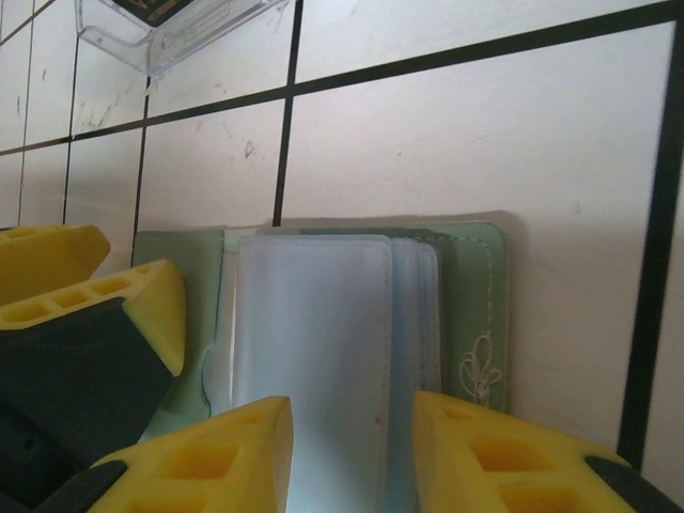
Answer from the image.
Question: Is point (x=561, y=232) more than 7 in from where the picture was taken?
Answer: no

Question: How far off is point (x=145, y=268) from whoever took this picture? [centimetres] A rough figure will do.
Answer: It's roughly 15 cm from the lens.

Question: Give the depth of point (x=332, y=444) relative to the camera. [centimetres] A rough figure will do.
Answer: Around 10 cm.

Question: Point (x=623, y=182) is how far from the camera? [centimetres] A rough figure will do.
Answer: About 8 cm.

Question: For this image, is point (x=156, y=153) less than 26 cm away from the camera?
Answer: yes

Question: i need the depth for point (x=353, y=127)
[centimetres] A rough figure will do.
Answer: About 12 cm from the camera.

